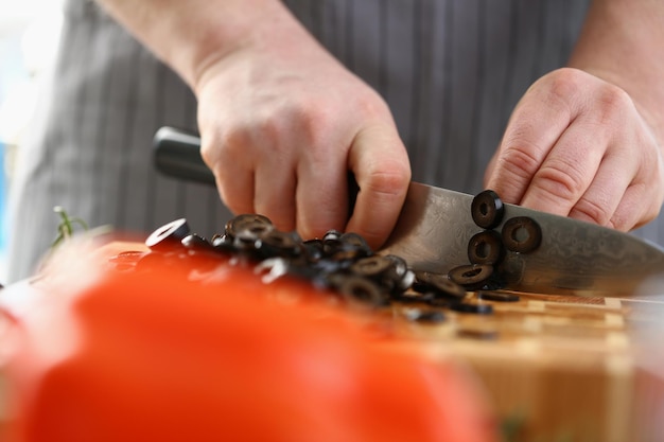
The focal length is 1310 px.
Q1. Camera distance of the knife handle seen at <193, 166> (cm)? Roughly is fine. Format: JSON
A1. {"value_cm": 59}

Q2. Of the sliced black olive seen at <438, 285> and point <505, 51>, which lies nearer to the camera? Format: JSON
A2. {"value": "sliced black olive seen at <438, 285>"}

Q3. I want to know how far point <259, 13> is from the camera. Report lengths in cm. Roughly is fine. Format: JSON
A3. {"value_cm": 56}

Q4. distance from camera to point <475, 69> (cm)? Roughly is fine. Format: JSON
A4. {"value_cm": 66}

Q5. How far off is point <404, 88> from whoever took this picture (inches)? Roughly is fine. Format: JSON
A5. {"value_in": 25}

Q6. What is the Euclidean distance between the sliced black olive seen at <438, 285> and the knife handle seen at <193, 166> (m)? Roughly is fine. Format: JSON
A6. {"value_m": 0.22}

